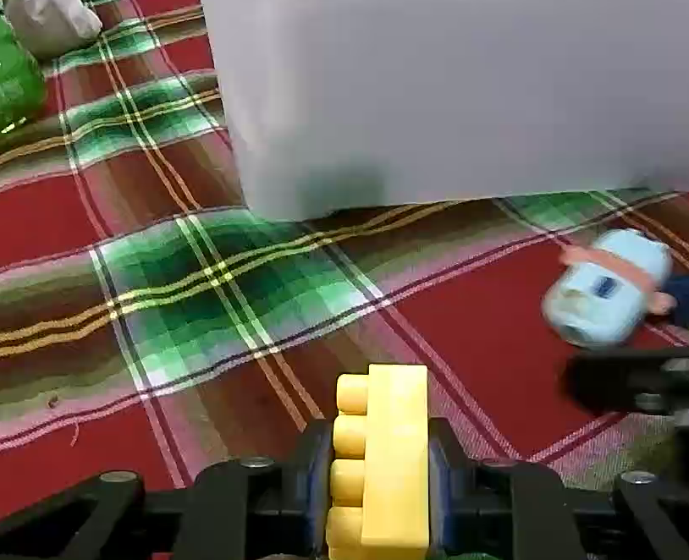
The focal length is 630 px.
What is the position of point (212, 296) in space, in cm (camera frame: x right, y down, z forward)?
(-4.7, 0.6, 22.2)

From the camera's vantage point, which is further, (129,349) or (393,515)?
(129,349)

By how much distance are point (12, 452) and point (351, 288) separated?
0.128 meters

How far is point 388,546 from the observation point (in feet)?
0.382

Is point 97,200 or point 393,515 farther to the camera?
point 97,200

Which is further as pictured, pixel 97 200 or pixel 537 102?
pixel 97 200

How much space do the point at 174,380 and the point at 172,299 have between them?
0.038m

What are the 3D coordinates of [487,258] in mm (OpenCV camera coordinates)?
(53, -8, 230)

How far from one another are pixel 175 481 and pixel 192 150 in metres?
0.185

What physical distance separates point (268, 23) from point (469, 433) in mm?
145

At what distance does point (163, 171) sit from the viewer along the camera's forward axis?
0.288 metres

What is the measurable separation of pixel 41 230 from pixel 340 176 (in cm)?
13.6

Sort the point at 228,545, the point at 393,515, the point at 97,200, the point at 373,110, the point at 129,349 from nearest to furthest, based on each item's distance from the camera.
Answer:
1. the point at 228,545
2. the point at 393,515
3. the point at 129,349
4. the point at 373,110
5. the point at 97,200

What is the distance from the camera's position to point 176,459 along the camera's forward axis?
0.560 feet

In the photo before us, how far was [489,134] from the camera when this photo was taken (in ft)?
0.781

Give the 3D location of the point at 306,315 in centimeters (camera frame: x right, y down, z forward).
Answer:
(-1.3, 1.2, 21.2)

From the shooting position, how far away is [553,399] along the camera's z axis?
0.588ft

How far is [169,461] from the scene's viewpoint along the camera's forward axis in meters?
0.170

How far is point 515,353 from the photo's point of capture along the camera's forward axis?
0.637 ft

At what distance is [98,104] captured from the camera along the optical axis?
35.8 centimetres

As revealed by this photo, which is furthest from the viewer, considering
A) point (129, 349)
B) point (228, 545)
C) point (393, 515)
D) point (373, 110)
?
point (373, 110)

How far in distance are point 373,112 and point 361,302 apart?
0.070m

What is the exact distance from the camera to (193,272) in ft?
0.761
